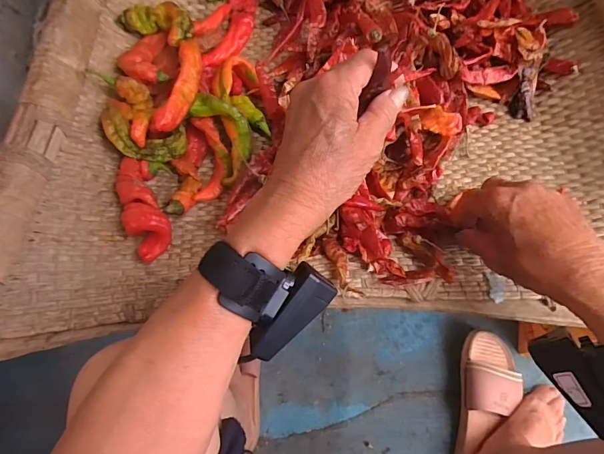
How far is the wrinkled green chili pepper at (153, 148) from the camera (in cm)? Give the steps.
Edges: (100, 117), (185, 152)
Actual span ≈ 9.0 cm
Span in the image = √((185 − 100)² + (152 − 117)²) = 92 px
Focal length ≈ 380 px
Depth = focal length × actual span / span in the image = 380 × 9.0 / 92 = 37.2 cm
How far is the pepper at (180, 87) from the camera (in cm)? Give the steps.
Edges: (194, 39), (159, 132)
Actual span ≈ 10.0 cm
Span in the image = √((194 − 159)² + (132 − 39)²) = 99 px
Depth = focal length × actual span / span in the image = 380 × 10.0 / 99 = 38.4 cm
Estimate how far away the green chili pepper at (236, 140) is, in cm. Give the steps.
Edges: (198, 93), (237, 173)
Actual span ≈ 9.3 cm
Span in the image = √((237 − 198)² + (173 − 93)²) = 89 px
Depth = focal length × actual span / span in the image = 380 × 9.3 / 89 = 39.7 cm
